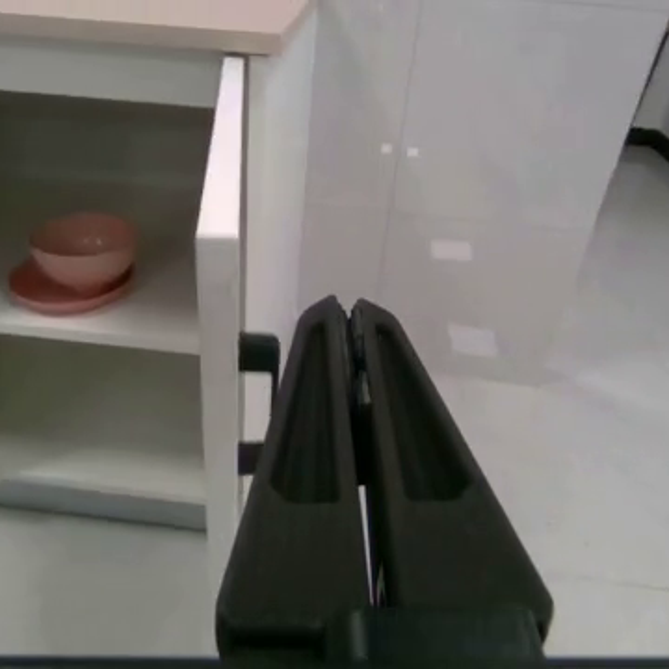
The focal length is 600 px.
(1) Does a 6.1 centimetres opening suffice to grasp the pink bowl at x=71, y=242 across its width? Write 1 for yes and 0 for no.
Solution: 0
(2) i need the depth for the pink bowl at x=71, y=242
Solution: 83.6 centimetres.
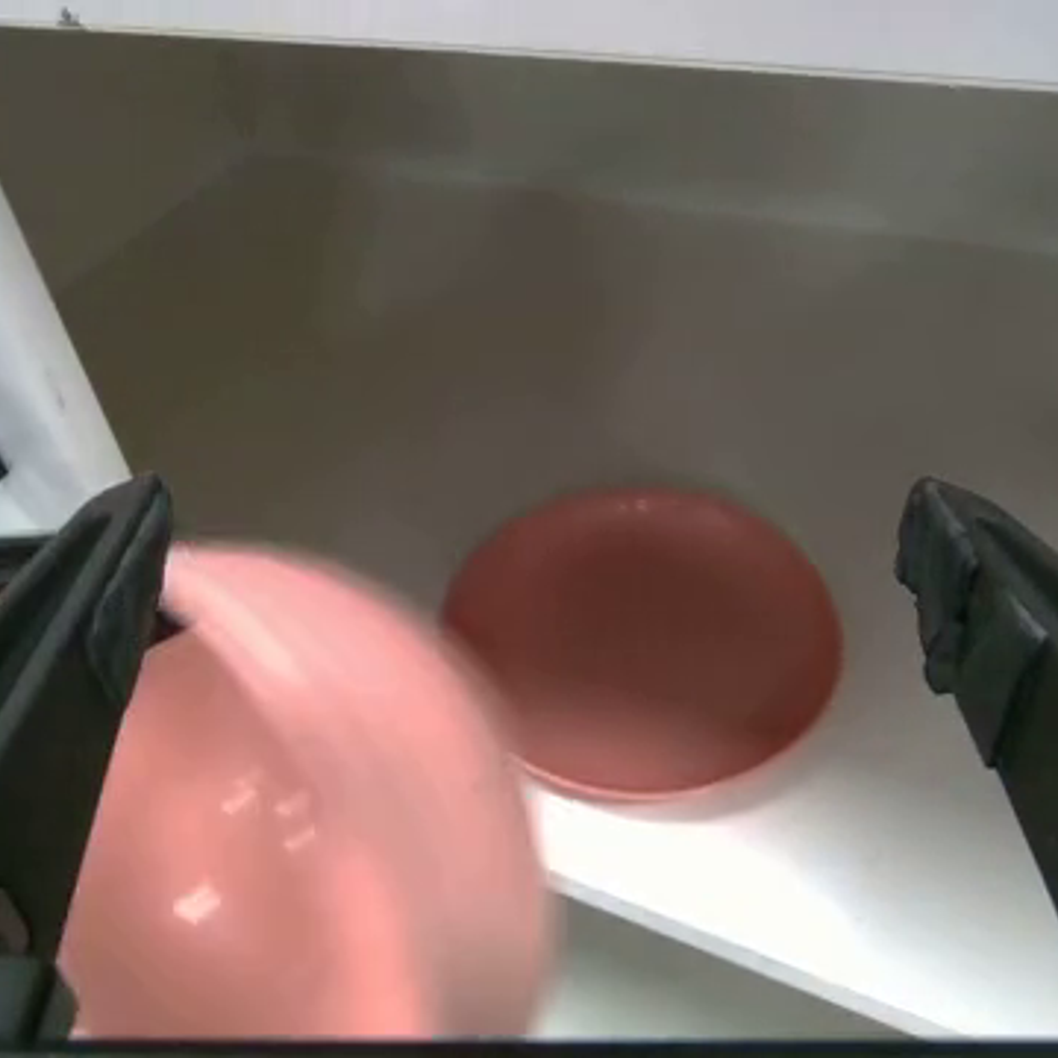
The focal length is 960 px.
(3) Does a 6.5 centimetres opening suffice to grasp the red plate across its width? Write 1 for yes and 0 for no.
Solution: 0
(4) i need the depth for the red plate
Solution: 39.4 centimetres.
